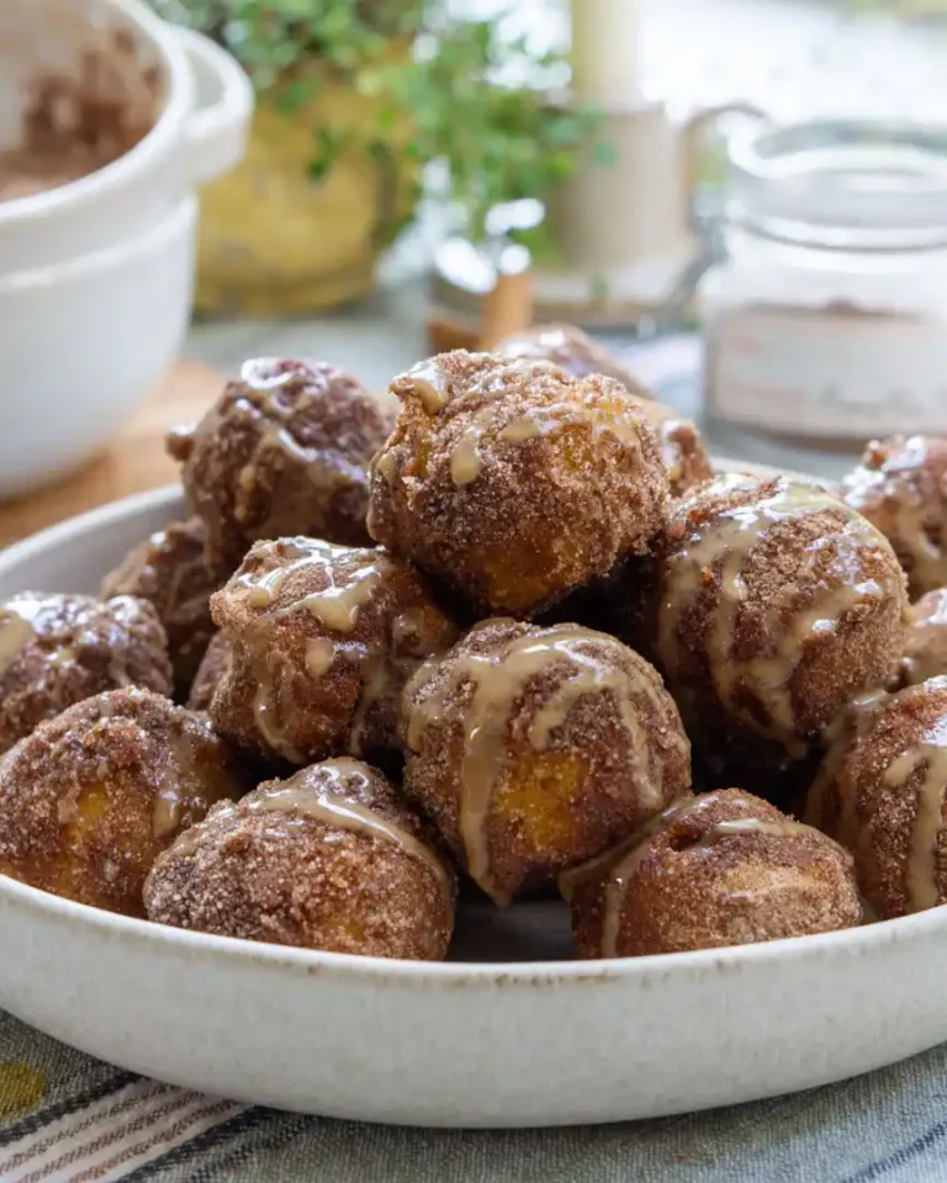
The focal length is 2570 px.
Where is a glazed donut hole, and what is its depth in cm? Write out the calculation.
Pixel: (772, 620)
Opposite edges: (755, 788), (789, 479)
Apparent span = √((789 − 755)² + (788 − 479)²) = 311 px
True span ≈ 4.3 cm
Depth = focal length × true span ÷ apparent span = 2570 × 4.3 ÷ 311 = 35.5 cm
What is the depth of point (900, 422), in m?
0.51
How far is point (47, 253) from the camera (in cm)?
47.3
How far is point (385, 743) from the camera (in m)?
0.35
